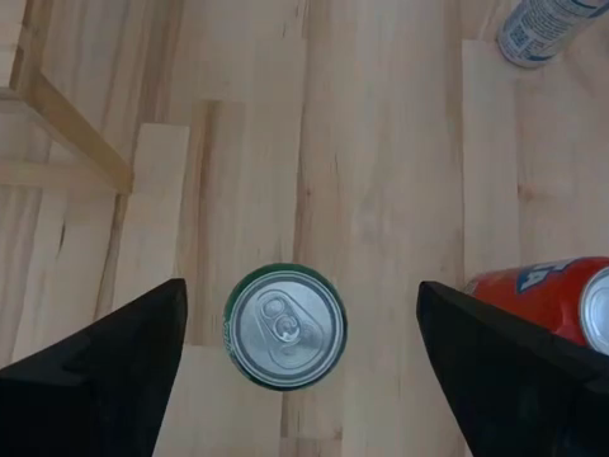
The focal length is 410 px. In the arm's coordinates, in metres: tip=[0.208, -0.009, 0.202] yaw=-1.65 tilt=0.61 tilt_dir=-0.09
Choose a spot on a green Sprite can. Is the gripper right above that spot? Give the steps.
Green Sprite can: pixel (286, 323)
Where the gripper would land: (295, 321)
Gap right in the image ≈ -0.004 m
Gap up in the image ≈ 0.000 m
Image right, in the arm's axes = (cos(yaw), sin(yaw)) = (cos(-1.65), sin(-1.65)) = (-0.079, -0.997)
Image up, in the arm's axes = (-sin(yaw), cos(yaw)) = (0.997, -0.079)
Move = gap right × image right + gap up × image up = -0.004 × (-0.079, -0.997) + 0.000 × (0.997, -0.079) = (0.000, 0.004) m
Goal = tip + move = (0.208, -0.009) + (0.000, 0.004) = (0.208, -0.005) m
Distance to move = √(0.000² + 0.004²) = 0.004 m
Lined up (within 0.02 m)? 0.004 < 0.02, so yes
